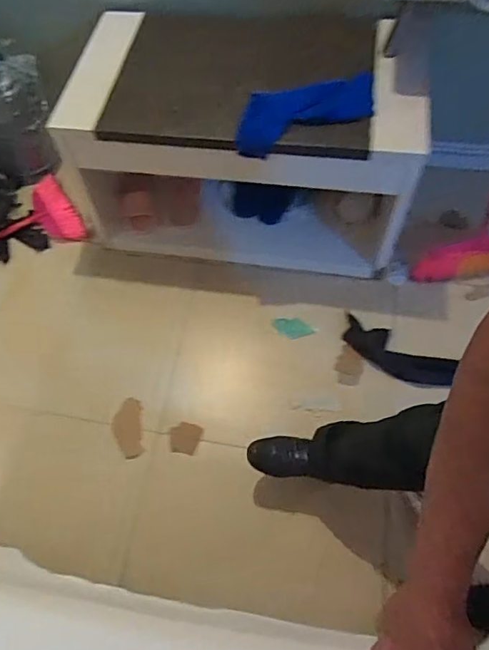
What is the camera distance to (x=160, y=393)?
4.605 feet

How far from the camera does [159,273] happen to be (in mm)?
1585

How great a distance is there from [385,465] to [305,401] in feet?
1.413

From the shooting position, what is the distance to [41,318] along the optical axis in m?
1.496

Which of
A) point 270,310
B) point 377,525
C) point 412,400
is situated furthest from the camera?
point 270,310

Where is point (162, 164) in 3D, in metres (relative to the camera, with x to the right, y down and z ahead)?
(-0.211, -0.412, 1.260)

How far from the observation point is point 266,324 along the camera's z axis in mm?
1525

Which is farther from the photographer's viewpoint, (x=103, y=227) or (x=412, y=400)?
(x=103, y=227)

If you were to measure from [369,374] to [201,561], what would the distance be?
2.198 feet

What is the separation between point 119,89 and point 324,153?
1.832 ft

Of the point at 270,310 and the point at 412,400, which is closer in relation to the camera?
the point at 412,400

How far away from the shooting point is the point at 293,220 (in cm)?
163.2

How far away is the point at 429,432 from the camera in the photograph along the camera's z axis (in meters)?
0.920

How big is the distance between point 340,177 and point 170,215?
0.573m

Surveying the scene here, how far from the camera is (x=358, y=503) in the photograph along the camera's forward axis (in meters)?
1.239

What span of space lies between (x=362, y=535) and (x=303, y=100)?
1.084m

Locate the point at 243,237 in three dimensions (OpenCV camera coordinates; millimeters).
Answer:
(-5, -281, 1603)

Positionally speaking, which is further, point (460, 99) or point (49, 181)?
point (49, 181)

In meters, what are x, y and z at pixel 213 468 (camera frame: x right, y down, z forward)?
(-0.081, 0.373, 1.296)

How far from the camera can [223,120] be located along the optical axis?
1.408 metres

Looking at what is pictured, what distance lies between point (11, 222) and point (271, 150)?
94.0cm

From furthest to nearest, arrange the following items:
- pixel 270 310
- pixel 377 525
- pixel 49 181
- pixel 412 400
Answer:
pixel 49 181 > pixel 270 310 > pixel 412 400 > pixel 377 525

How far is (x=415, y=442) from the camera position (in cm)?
93.9
